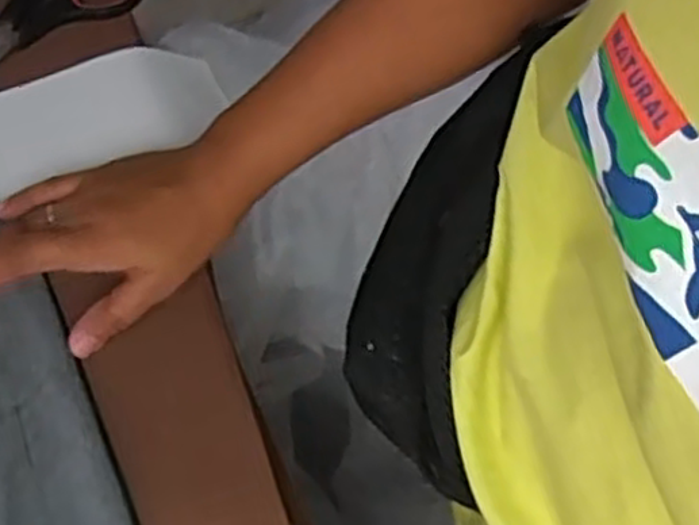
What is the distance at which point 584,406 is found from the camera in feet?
0.991

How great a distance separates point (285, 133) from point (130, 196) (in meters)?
0.086

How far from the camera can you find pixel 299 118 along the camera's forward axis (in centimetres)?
44.3

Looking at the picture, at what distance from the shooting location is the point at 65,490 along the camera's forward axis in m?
0.427

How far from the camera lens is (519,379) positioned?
33.2 centimetres

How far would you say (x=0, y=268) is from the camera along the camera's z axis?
43.5cm

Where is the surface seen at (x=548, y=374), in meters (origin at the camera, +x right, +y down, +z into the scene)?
(0.070, 0.039, 0.319)

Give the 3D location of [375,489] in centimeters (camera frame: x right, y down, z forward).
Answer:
(2.6, 23.4, 93.2)

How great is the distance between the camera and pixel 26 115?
515mm

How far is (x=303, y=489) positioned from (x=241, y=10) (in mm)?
940

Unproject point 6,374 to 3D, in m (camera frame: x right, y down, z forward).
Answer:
(-0.174, 0.056, 0.448)

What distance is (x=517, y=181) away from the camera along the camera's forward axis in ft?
1.170

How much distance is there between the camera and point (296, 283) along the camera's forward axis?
27.21 inches

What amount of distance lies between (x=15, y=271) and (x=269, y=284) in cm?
27.5

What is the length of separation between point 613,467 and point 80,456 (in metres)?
0.259

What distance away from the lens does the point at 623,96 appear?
0.730ft

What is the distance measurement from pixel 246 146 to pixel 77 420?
16.0 centimetres
